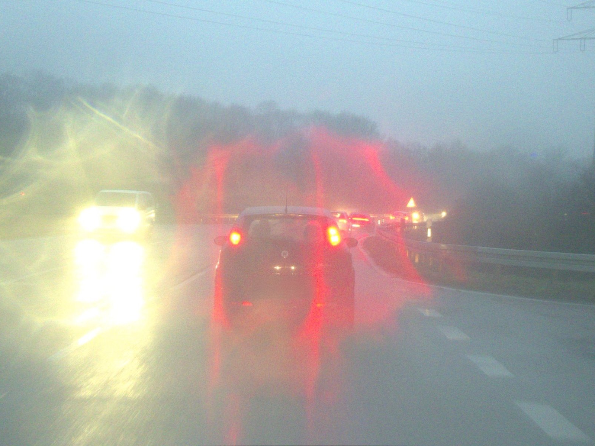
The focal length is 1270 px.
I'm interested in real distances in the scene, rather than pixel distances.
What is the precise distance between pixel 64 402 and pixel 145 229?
3852 cm

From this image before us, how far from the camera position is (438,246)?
29.1 meters

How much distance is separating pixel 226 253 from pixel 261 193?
747 mm

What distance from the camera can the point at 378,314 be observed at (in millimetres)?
13604

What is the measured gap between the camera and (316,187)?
1389 centimetres

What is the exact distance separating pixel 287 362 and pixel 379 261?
1.48 m

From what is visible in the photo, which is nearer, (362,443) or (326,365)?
(362,443)

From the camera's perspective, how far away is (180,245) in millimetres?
13552

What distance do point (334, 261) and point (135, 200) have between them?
34376 millimetres

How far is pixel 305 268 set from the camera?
13.7 metres

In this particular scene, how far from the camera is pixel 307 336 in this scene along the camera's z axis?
44.9 ft

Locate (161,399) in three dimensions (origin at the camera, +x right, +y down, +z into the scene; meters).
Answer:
(-1.02, 1.31, 9.53)

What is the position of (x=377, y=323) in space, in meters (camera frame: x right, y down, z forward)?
(0.86, 1.07, 13.64)

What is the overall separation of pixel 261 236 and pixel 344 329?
1338mm

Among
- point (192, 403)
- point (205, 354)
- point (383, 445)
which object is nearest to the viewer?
point (383, 445)

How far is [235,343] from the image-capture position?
1365 cm

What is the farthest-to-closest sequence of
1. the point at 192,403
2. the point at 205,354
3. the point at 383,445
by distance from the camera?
1. the point at 205,354
2. the point at 192,403
3. the point at 383,445

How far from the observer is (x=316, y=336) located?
44.9ft

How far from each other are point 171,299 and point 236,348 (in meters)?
0.89

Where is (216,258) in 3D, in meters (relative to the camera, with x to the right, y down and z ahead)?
(-0.87, 0.38, 13.66)

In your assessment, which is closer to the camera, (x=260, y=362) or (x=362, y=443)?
(x=362, y=443)

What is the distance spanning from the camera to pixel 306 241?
541 inches

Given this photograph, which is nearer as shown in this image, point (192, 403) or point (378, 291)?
point (192, 403)
